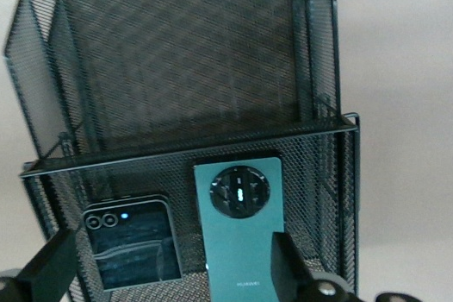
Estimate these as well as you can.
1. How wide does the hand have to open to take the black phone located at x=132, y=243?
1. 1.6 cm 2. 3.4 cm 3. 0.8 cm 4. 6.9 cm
4. 6.9 cm
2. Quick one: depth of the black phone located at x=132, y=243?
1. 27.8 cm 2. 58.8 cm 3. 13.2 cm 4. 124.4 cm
1. 27.8 cm
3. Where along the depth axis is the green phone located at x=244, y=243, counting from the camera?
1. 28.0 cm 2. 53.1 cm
1. 28.0 cm
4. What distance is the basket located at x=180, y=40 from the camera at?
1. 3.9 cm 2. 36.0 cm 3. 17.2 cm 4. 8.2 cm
2. 36.0 cm
